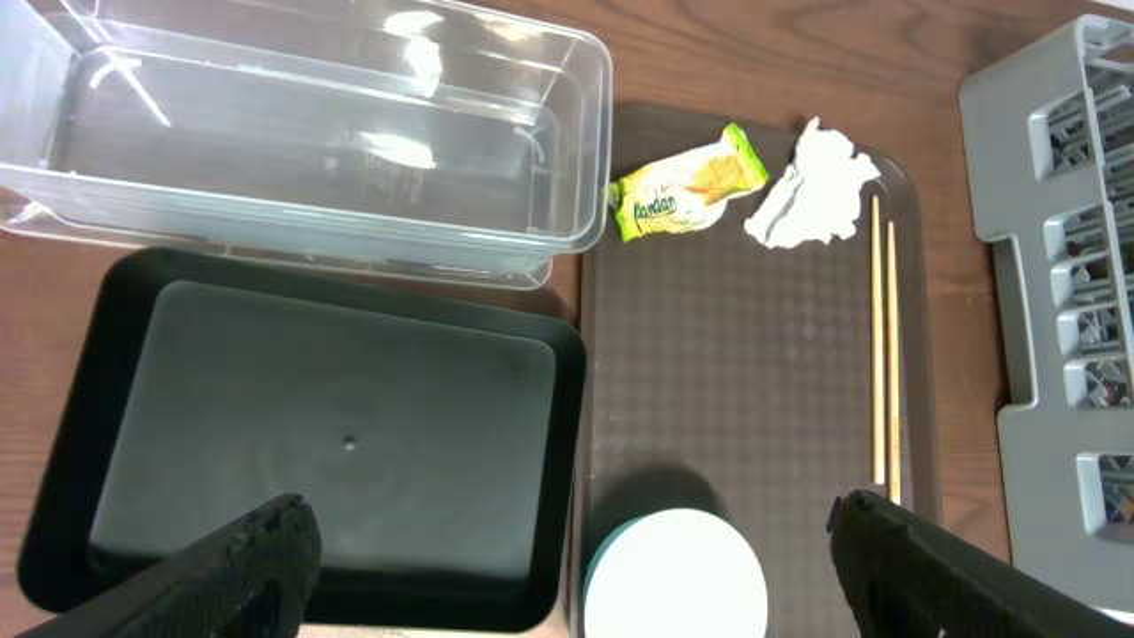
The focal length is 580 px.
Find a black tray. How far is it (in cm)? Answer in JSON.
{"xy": [376, 399], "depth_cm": 36.2}
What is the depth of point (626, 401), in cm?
40.6
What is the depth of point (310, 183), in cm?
37.3
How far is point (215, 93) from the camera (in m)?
0.366
